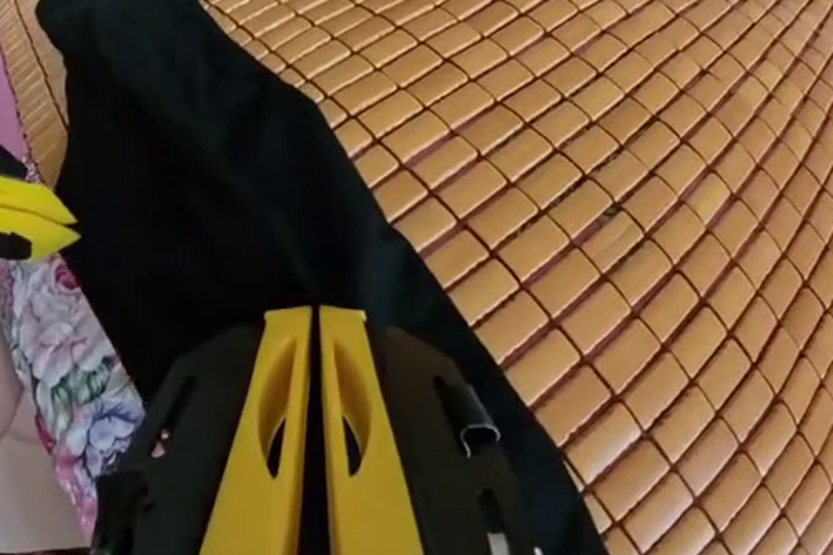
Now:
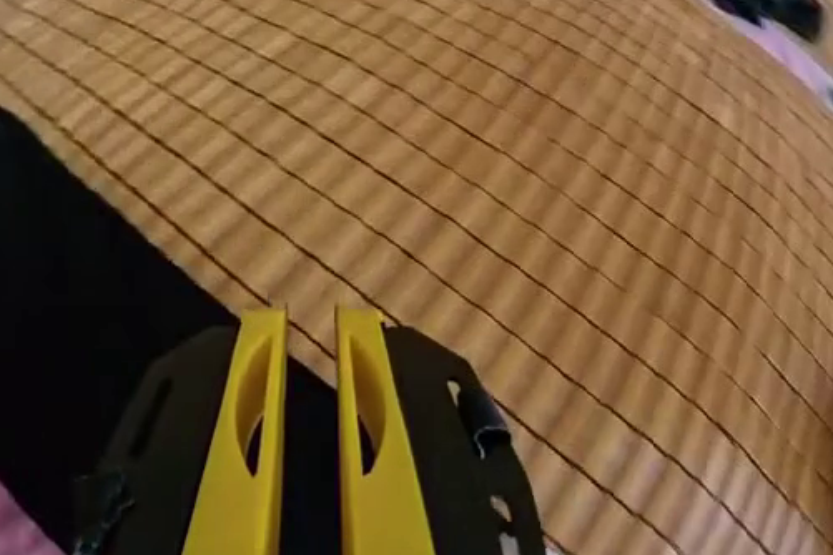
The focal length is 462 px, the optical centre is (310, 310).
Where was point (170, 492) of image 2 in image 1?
on the gripper
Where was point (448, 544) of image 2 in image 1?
on the gripper
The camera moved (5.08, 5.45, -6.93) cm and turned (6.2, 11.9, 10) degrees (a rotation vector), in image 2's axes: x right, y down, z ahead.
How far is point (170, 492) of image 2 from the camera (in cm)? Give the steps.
In image 1: it moves with the camera, so can't triangulate
Depth by eye ≈ 7.0 cm
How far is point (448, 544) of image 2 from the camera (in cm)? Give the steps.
In image 1: it moves with the camera, so can't triangulate
Depth by eye ≈ 6.3 cm
